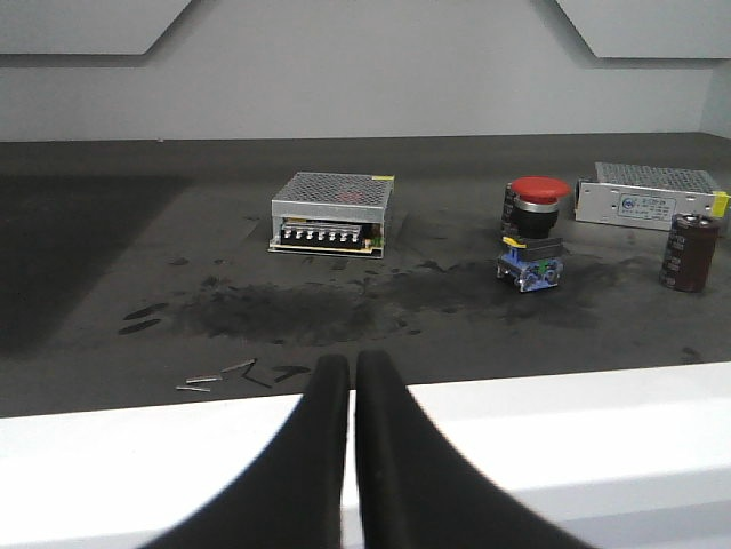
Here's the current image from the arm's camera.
How much reach is still needed along the approach axis to get level with the red-capped switch at <533, 232> in meters? A rough figure will do. Number only. -> 0.27
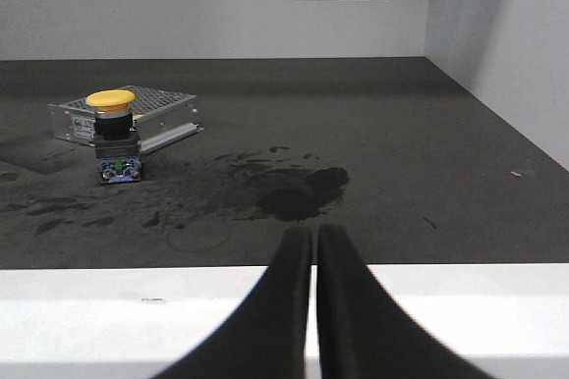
How much reach is still needed along the approach axis to get level with the yellow-capped switch at <113, 132> in meters? A rough figure will do. Number only. -> 0.29
